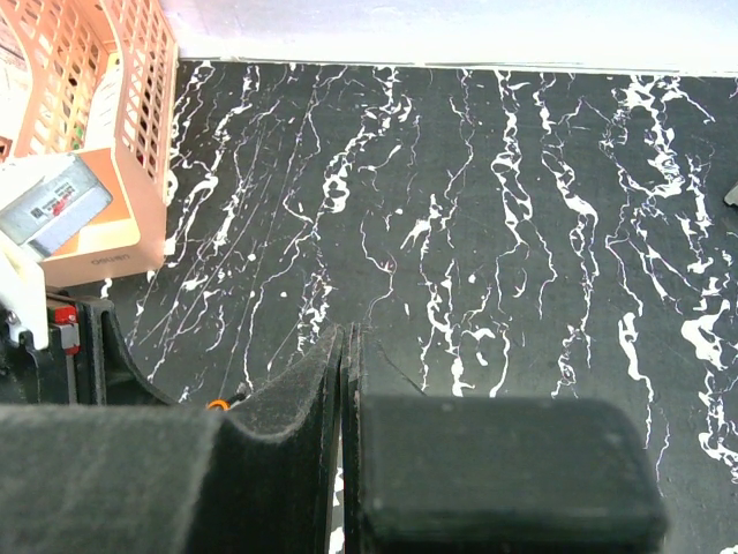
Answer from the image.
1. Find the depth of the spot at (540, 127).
About 441 millimeters.
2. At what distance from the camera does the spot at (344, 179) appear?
About 429 millimeters.
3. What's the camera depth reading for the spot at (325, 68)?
About 505 millimeters.
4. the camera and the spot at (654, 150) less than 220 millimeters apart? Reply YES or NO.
NO.
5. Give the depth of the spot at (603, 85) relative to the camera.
About 461 millimeters.
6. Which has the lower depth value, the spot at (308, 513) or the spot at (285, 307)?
The spot at (308, 513).
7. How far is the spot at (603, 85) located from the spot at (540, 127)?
About 91 millimeters.
